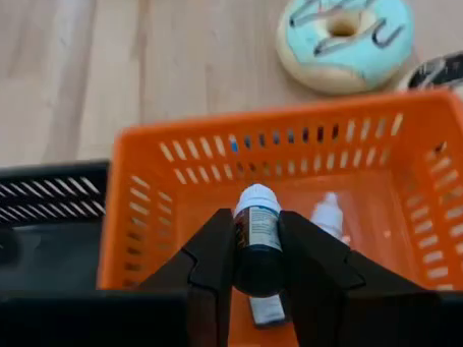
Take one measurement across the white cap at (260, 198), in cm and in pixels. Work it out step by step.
Actual span ≈ 1.3 cm
Edge pixels: (238, 200), (276, 198)
Span in the image = √((276 − 238)² + (200 − 198)²) = 38 px
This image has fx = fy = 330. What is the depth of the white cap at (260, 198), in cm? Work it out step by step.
Depth = focal length × actual span / span in the image = 330 × 1.3 / 38 = 11.3 cm
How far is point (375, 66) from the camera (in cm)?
18.5
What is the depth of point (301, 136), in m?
0.157
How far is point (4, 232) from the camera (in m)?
0.210
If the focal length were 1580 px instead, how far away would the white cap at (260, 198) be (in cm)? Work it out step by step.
Depth = focal length × actual span / span in the image = 1580 × 1.3 / 38 = 54.1 cm
